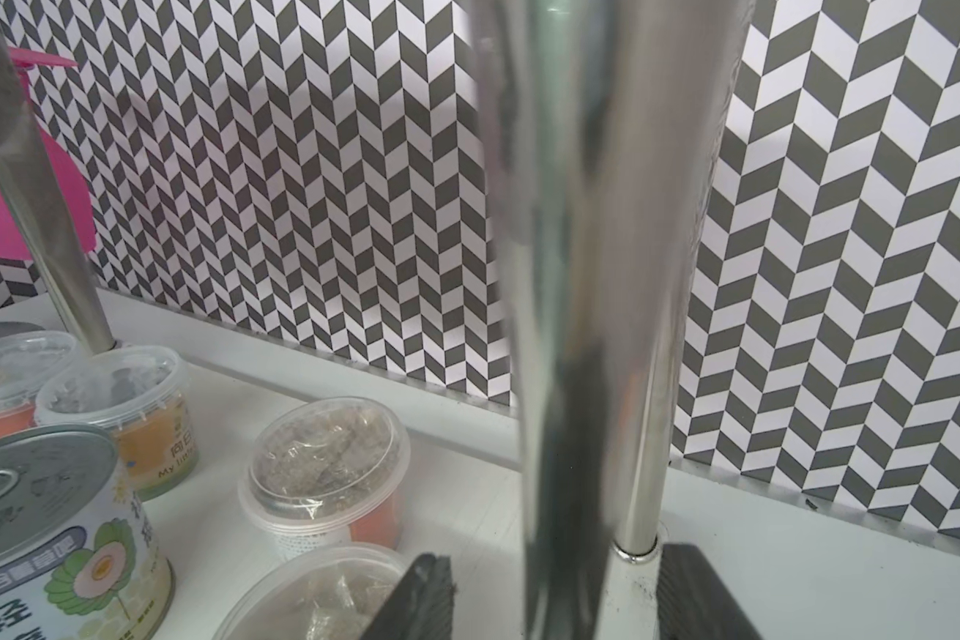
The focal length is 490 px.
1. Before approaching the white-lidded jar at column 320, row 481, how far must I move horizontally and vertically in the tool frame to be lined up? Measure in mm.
Left: 99 millimeters, down: 92 millimeters
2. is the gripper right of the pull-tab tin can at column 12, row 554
Yes
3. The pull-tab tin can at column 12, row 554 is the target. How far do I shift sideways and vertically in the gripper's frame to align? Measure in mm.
Left: 193 millimeters, down: 76 millimeters
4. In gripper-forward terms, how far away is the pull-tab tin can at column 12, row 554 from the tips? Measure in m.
0.056 meters
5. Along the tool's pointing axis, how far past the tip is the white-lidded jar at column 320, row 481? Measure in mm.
103 millimeters
